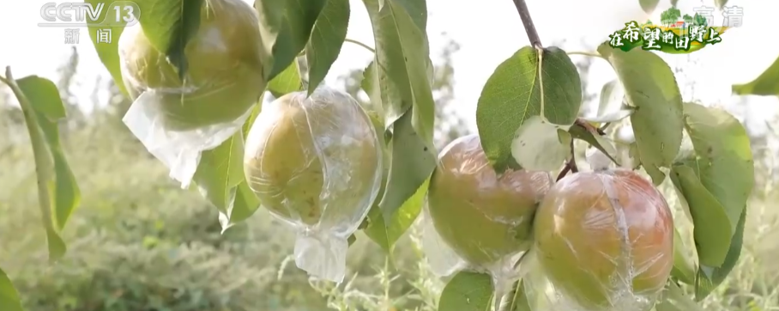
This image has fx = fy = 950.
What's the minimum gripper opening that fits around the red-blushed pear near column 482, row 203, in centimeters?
8
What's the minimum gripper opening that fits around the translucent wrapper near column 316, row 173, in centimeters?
8
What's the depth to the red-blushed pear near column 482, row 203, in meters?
0.56
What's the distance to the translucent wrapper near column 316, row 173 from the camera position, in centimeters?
56
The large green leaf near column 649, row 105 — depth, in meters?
0.56
